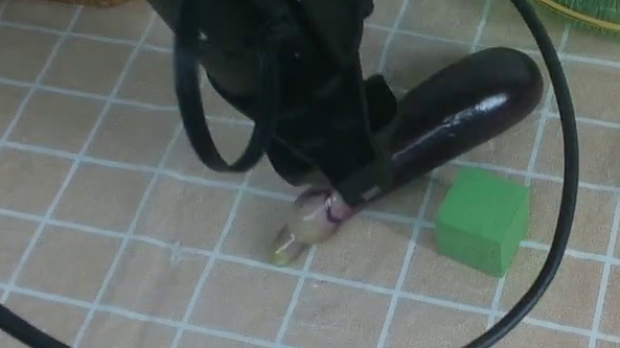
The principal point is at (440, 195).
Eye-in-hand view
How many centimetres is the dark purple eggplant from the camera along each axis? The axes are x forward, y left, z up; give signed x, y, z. (47.3, -1.0, 4.4)
